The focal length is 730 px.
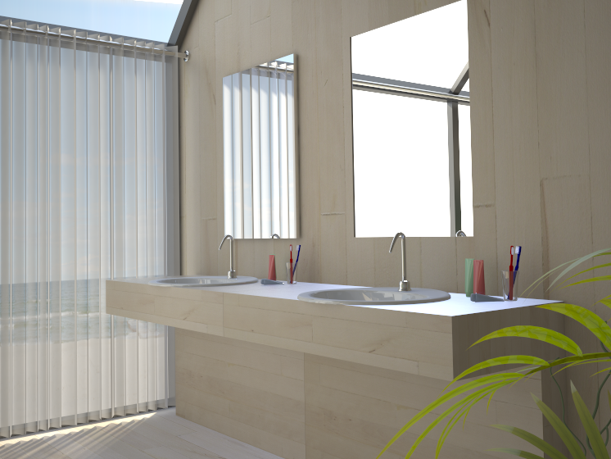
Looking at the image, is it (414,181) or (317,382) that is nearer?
(414,181)

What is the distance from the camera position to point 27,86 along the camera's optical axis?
12.4ft

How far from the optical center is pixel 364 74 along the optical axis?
3.03 m

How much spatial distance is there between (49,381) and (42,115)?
137 cm

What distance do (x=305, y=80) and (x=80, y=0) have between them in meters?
11.7

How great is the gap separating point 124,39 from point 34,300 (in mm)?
1543

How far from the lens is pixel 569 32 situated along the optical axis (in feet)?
7.36

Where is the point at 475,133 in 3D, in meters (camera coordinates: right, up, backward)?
(0.61, 0.34, -2.55)

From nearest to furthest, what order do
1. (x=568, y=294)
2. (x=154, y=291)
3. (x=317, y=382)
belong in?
(x=568, y=294) < (x=317, y=382) < (x=154, y=291)

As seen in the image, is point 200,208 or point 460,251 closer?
point 460,251

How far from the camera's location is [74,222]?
3847 millimetres

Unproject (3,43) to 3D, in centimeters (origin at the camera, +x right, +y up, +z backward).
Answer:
(-152, 94, -369)

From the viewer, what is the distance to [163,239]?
4164 millimetres

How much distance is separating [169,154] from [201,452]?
1692mm

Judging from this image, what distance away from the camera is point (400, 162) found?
9.40 feet

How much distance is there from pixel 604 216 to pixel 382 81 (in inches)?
44.6

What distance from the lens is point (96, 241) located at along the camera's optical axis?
155 inches

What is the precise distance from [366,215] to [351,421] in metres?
0.84

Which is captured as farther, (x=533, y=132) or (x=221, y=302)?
(x=221, y=302)

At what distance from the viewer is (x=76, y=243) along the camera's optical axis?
3845 mm

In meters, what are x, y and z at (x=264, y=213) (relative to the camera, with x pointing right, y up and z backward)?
(-0.20, 0.08, -3.60)

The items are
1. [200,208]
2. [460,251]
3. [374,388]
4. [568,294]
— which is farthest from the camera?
[200,208]

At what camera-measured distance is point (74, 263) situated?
3848 millimetres
